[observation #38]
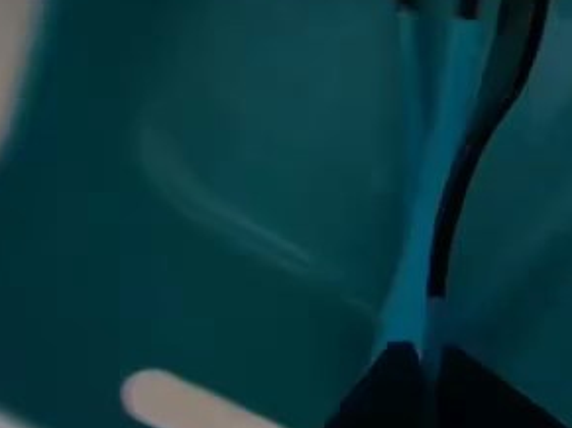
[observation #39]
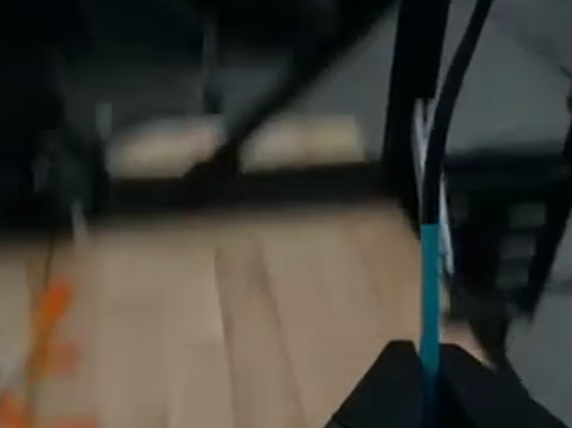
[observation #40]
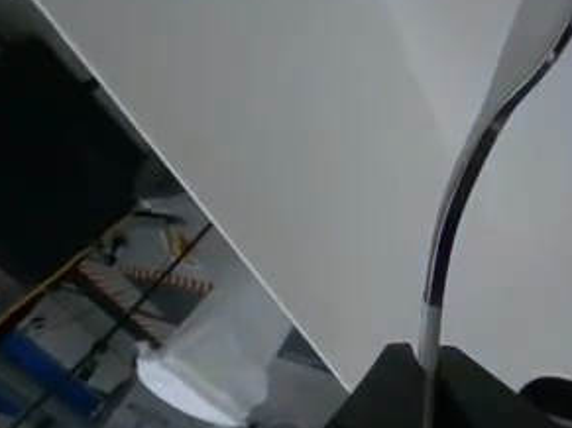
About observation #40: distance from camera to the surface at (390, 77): 18 cm.
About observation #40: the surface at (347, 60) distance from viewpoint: 17 cm.
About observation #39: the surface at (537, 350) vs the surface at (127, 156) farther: The surface at (537, 350).
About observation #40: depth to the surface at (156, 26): 13 cm.
